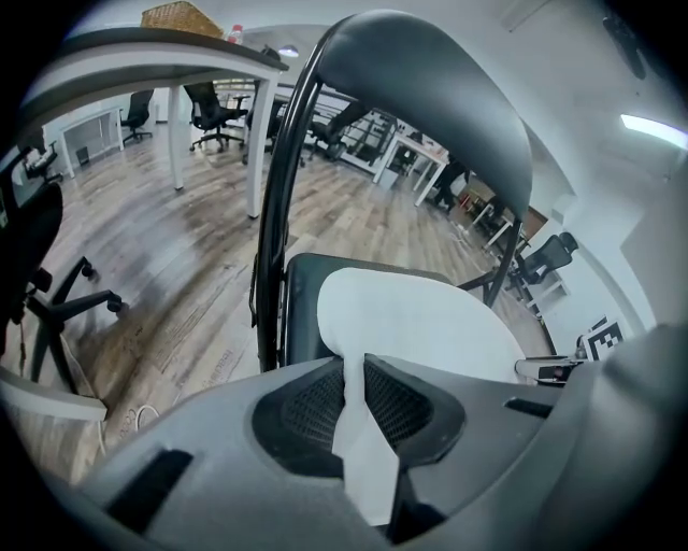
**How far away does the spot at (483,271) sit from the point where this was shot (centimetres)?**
166.7 centimetres

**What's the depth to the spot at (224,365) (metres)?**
0.382 metres

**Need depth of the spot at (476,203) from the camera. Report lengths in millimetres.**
4045 millimetres

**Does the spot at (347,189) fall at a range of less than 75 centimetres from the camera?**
no

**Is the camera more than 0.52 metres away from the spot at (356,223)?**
yes

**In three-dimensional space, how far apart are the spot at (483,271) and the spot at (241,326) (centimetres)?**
234.6 centimetres

